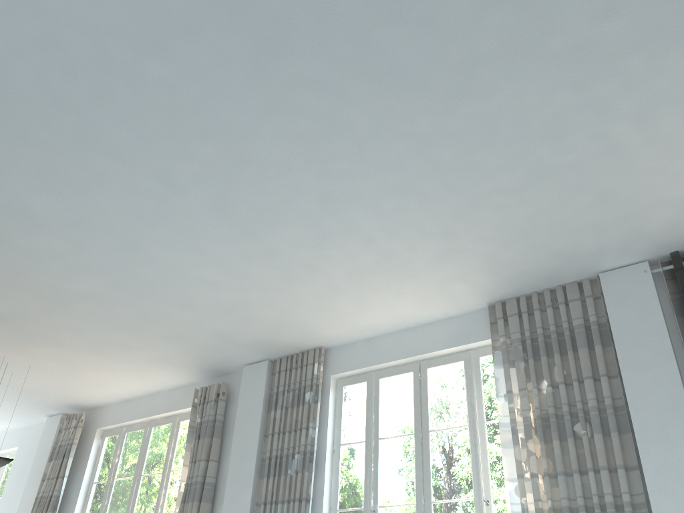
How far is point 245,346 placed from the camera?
21.1 feet

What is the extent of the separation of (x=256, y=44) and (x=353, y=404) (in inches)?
152

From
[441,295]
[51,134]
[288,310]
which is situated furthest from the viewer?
[288,310]

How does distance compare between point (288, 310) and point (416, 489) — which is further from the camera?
point (288, 310)

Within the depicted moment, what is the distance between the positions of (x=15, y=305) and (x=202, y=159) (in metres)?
3.19

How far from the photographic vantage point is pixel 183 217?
4512 millimetres

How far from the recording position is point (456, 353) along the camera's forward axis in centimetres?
557

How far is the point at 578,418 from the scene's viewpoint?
4.51 meters

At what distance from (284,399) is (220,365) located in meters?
1.06

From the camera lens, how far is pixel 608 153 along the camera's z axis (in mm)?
3745

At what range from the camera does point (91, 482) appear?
7816 mm

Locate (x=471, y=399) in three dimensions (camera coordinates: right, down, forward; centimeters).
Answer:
(114, 120, 524)

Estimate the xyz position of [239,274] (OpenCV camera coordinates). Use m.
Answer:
(-0.90, 0.09, 5.18)

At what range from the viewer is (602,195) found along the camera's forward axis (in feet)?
13.4

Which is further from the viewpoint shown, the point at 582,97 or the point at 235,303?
the point at 235,303

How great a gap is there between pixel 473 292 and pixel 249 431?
284 cm

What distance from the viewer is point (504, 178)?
3977mm

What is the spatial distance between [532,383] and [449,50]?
112 inches

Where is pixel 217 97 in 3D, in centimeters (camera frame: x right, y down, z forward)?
(-74, -98, 350)

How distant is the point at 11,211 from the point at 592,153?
421 centimetres

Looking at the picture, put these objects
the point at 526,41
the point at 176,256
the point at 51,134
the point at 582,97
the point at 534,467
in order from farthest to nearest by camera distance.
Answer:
the point at 176,256 → the point at 534,467 → the point at 51,134 → the point at 582,97 → the point at 526,41

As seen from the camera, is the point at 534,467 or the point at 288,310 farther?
the point at 288,310

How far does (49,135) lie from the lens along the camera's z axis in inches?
151
